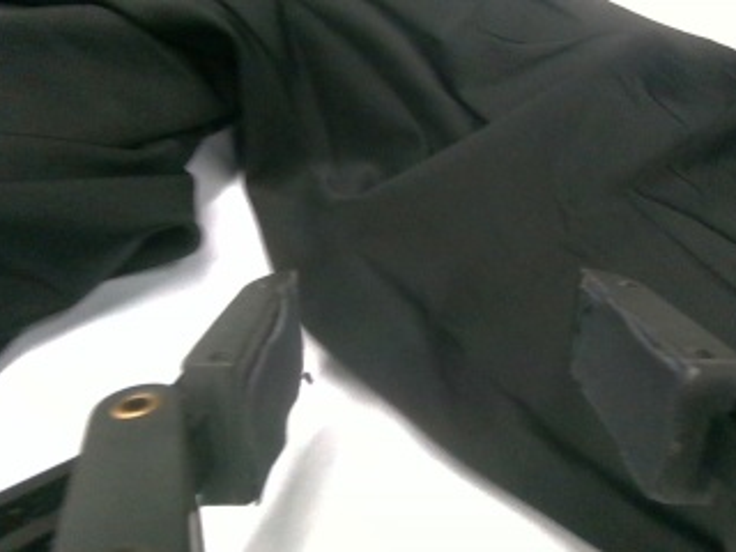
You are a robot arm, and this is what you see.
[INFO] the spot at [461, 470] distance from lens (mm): 118
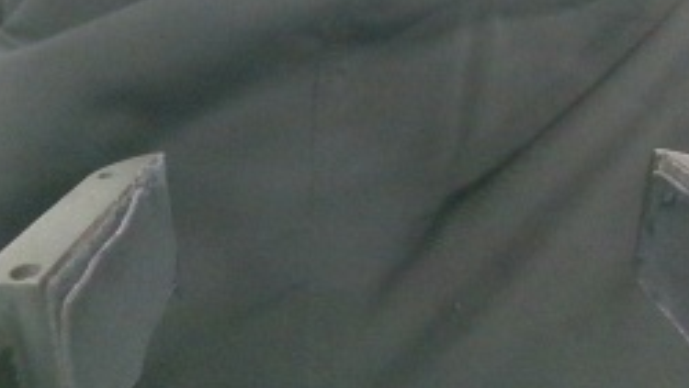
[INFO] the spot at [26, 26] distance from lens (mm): 178
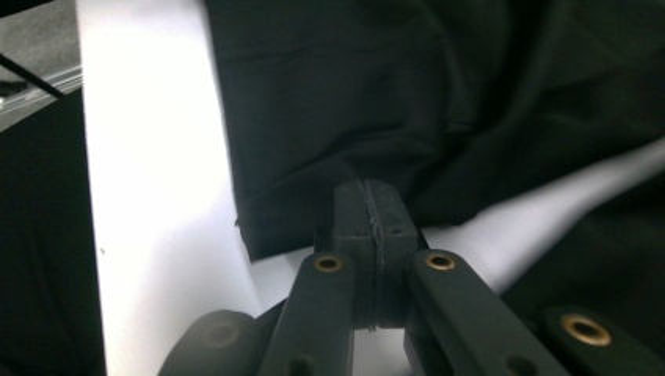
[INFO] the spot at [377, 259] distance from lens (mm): 77
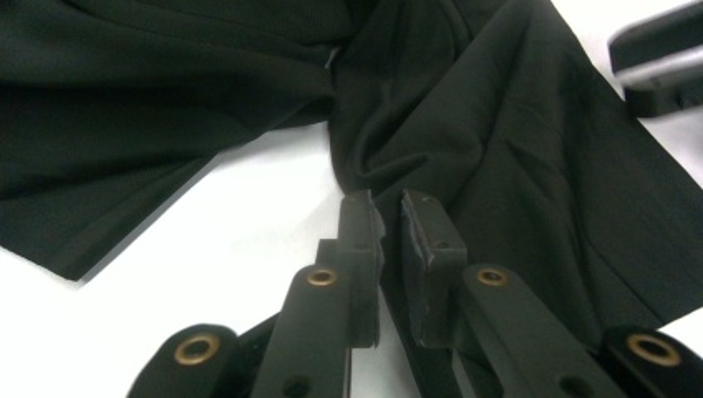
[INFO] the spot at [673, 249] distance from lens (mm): 159
